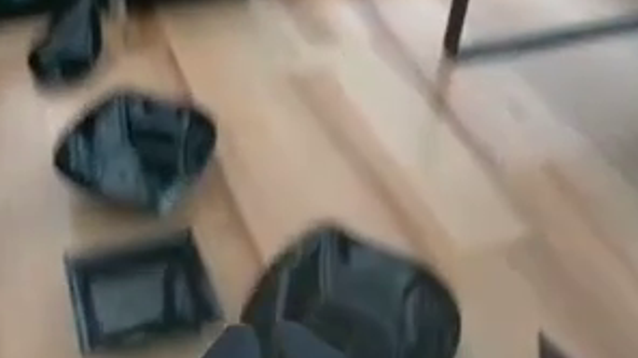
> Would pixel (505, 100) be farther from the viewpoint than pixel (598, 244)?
Yep.
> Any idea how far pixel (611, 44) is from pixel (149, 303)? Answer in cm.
36.9 cm.
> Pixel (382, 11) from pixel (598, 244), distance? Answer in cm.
24.7 cm.
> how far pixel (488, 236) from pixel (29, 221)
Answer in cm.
23.5 cm.
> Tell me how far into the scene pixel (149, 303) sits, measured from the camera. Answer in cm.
30.7 cm.
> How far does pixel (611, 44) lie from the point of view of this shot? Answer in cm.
51.4 cm.
